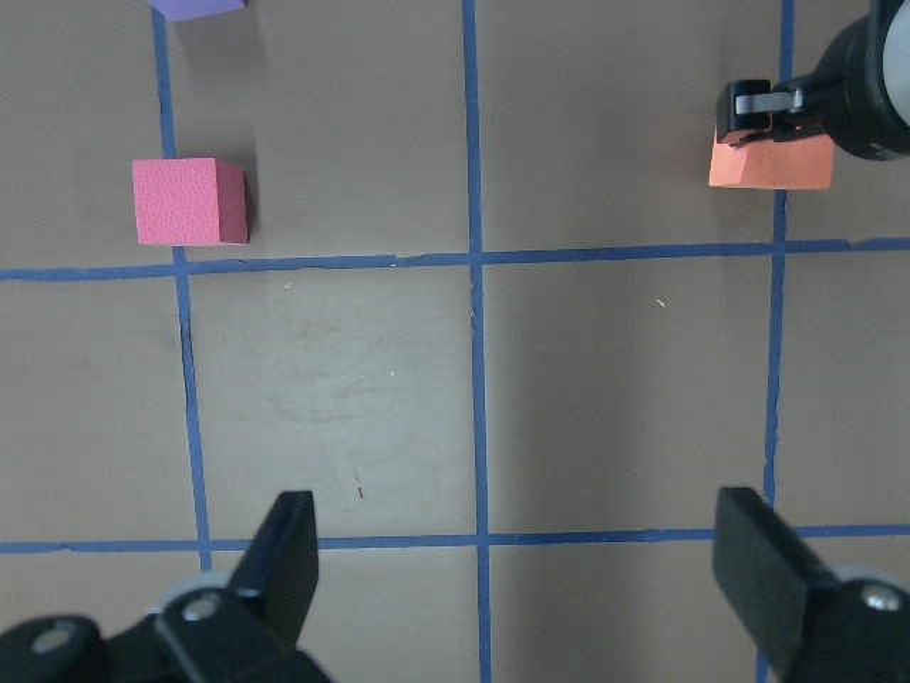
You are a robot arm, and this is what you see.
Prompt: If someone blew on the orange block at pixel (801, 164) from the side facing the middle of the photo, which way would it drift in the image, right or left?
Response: right

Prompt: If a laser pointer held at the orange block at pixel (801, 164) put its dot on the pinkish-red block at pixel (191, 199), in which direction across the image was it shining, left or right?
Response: left

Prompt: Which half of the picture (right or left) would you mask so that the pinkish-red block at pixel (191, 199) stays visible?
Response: right

